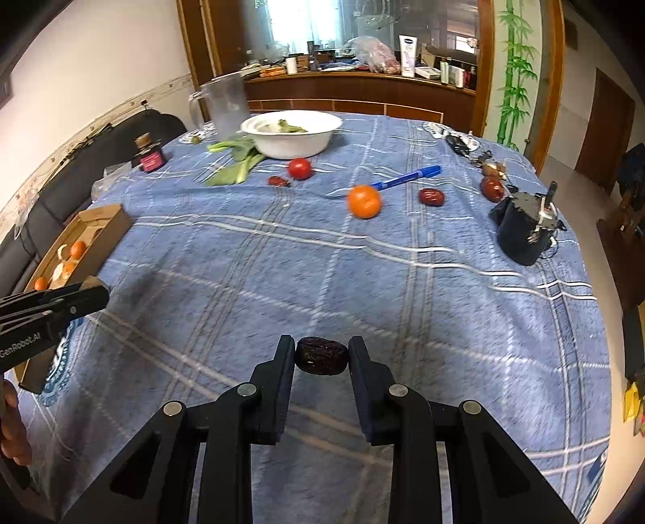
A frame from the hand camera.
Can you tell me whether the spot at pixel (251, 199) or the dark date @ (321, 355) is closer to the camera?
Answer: the dark date @ (321, 355)
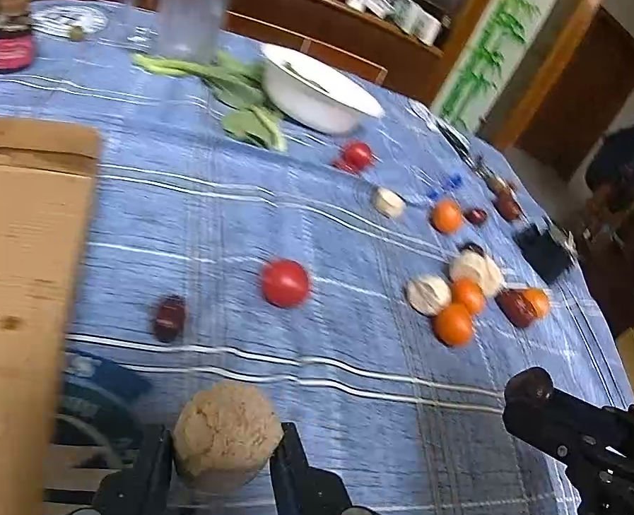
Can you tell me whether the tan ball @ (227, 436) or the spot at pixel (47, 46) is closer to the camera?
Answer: the tan ball @ (227, 436)
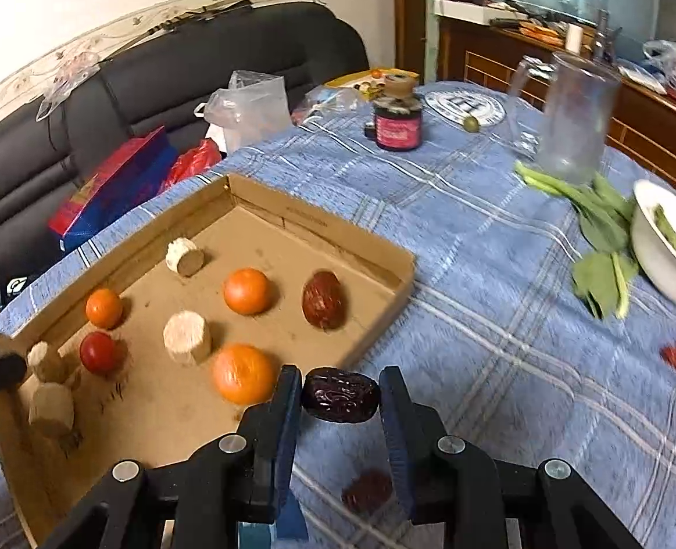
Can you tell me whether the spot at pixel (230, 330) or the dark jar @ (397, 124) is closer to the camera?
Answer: the spot at pixel (230, 330)
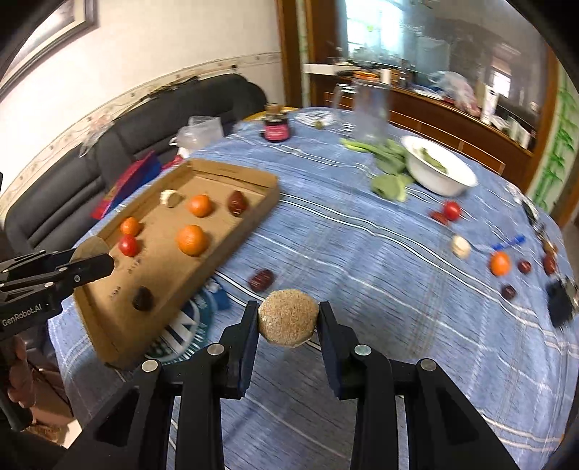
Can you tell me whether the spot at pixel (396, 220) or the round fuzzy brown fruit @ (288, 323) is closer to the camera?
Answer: the round fuzzy brown fruit @ (288, 323)
